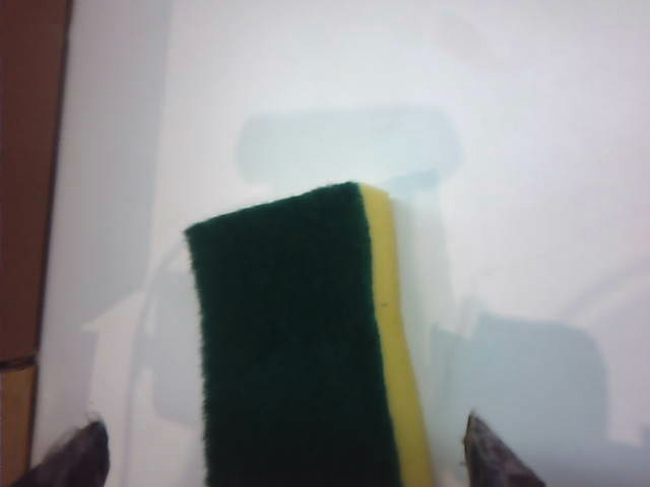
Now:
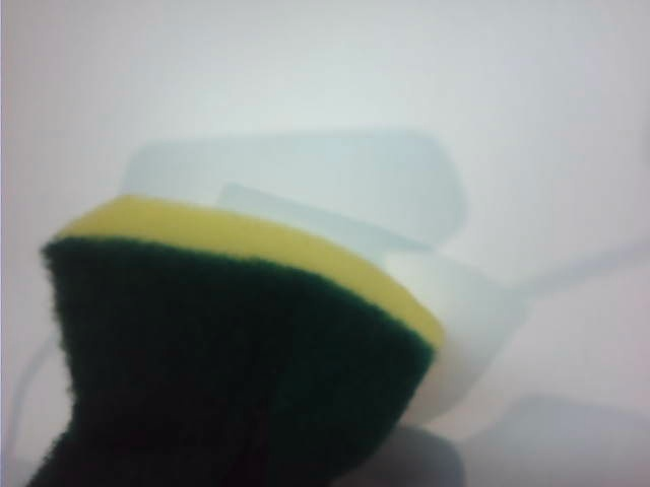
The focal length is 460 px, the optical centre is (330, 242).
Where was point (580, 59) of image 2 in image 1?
out of view
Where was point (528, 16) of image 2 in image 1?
out of view
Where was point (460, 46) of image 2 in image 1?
out of view
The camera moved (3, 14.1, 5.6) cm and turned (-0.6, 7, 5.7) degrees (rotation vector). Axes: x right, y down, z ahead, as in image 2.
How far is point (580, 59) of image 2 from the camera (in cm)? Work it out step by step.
Same point in image 1: out of view, so can't triangulate
Depth by eye ≈ 8.2 cm
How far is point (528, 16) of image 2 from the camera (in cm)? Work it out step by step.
Same point in image 1: out of view, so can't triangulate
Depth by eye ≈ 8.6 cm
